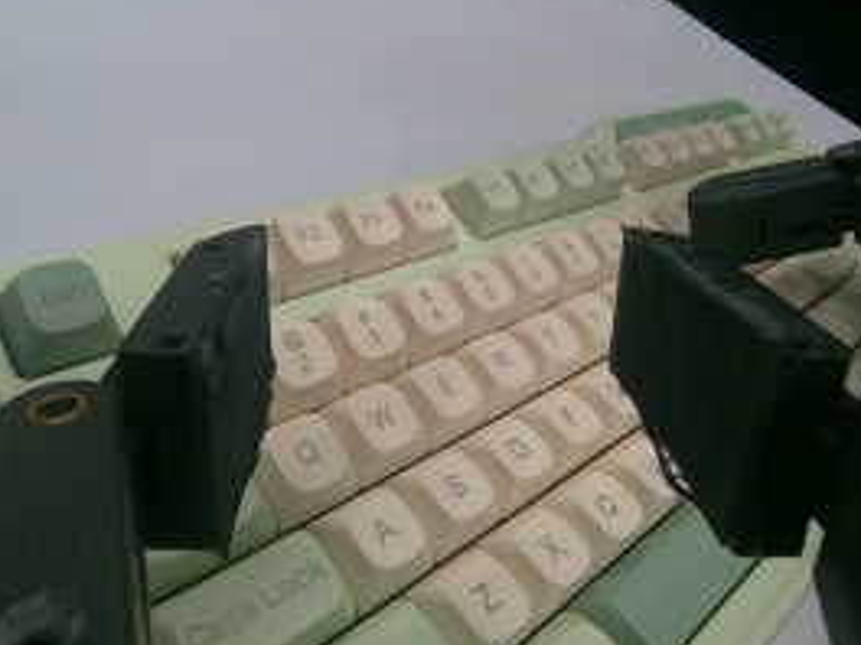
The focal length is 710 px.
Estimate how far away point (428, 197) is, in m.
0.189
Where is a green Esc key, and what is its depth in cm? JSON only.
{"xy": [53, 314], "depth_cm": 12.7}
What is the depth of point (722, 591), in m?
0.145
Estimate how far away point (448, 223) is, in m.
0.187
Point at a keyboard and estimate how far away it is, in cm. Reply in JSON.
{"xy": [464, 529], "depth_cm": 13.2}
